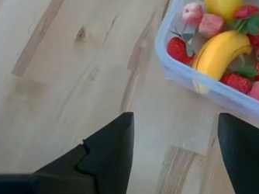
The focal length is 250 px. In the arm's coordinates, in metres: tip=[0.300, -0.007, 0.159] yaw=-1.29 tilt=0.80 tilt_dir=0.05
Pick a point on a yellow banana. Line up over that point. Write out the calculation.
Yellow banana: at (218, 53)
Where the gripper would land: (129, 162)
Offset right in the picture ≈ 0.088 m
Offset up in the picture ≈ 0.110 m
Picture right, in the arm's axes = (cos(yaw), sin(yaw)) = (cos(-1.29), sin(-1.29)) = (0.277, -0.961)
Picture up, in the arm's axes = (-sin(yaw), cos(yaw)) = (0.961, 0.277)
Move = offset right × picture right + offset up × picture up = 0.088 × (0.277, -0.961) + 0.110 × (0.961, 0.277) = (0.130, -0.054) m
Target = tip + move = (0.300, -0.007) + (0.130, -0.054) = (0.430, -0.061) m
Distance to move = √(0.130² + (-0.054)²) = 0.141 m
Already lined up (within 0.02 m)? 0.141 ≥ 0.02, so no
